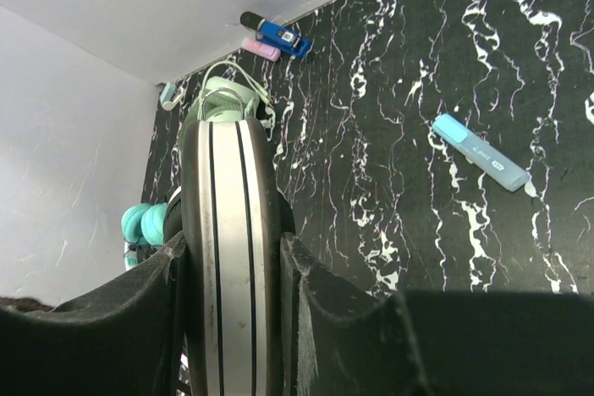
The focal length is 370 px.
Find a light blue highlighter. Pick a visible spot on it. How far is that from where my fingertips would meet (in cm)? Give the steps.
Where the fingertips would meet: at (235, 240), depth: about 14.9 cm
Light blue highlighter: at (481, 154), depth: about 39.3 cm
Ahead = object depth - fingertip depth = 39.3 - 14.9 = 24.4 cm
Right of the fingertips: about 25.3 cm
Down from the fingertips: about -6.3 cm
Total distance = sqrt(ahead^2 + right^2 + down^2) = sqrt(24.4^2 + 25.3^2 + (-6.3)^2) = 35.7 cm
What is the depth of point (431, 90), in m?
0.463
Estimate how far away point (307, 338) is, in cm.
7.1
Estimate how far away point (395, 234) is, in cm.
44.7
